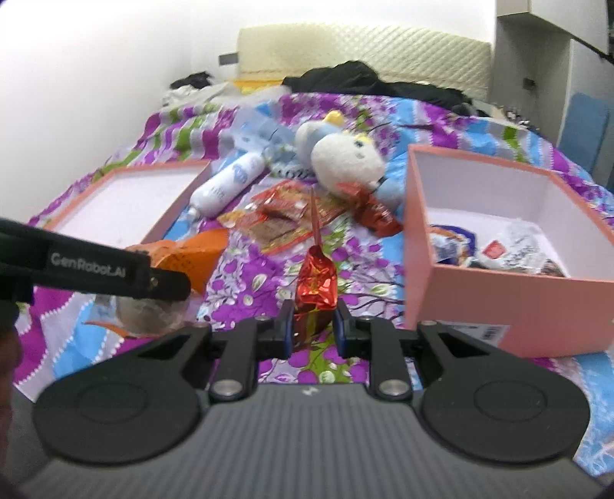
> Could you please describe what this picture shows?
A black two-fingered gripper is in front of a bed with a purple, blue and white floral cover, on which there are a pink open box, shiny red packets, a white cylinder and a plush toy, while another black arm reaches in from the left near an orange-topped bag.
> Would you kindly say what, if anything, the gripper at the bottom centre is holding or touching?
It appears to be holding a shiny red wrapped item between its fingertips.
> Which is closer: the dark red wrapped snack @ (378, 215), the spot at pixel (127, 263)?
spot at pixel (127, 263)
> Can you estimate how far the spot at pixel (355, 310) is from the dark red wrapped snack @ (378, 215)? In inches, please.
7.0
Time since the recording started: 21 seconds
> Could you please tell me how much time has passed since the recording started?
21 seconds have passed since the recording started.
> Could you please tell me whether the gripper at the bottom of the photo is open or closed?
It is partly open, with a gap between its two fingertips.
